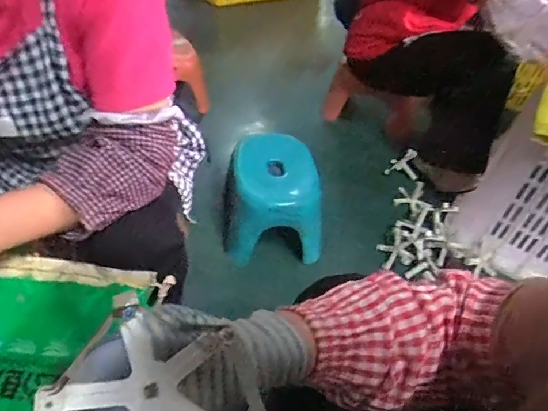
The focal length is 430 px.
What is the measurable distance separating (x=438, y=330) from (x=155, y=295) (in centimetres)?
28.9

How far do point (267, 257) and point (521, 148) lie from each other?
67.1cm

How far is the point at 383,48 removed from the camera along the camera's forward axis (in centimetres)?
131.1

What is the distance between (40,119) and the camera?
55.4 cm

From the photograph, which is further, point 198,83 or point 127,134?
point 198,83

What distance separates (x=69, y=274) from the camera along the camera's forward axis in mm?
475

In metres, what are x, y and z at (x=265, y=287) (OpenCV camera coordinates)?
(-0.021, 0.204, 1.062)

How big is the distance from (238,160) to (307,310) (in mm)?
711

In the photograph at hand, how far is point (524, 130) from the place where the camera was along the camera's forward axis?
3.440 feet

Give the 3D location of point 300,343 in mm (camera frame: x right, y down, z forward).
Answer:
(19, 99, 306)

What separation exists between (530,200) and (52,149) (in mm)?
990

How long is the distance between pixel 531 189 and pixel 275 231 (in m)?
0.593

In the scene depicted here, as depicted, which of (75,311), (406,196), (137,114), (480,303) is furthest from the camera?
(406,196)

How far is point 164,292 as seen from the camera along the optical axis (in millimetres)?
478

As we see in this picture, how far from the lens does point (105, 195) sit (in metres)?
0.480

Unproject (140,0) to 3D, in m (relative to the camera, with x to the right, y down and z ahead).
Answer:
(-0.161, -0.248, 0.516)

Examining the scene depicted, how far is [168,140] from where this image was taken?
1.806ft

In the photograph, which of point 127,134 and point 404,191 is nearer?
point 127,134

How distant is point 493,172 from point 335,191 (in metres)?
0.419

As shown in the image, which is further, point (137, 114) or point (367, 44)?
point (367, 44)

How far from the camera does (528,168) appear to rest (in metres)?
0.995

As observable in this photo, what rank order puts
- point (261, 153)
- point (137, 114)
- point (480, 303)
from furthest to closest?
point (261, 153) > point (137, 114) > point (480, 303)

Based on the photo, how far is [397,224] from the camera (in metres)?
1.134
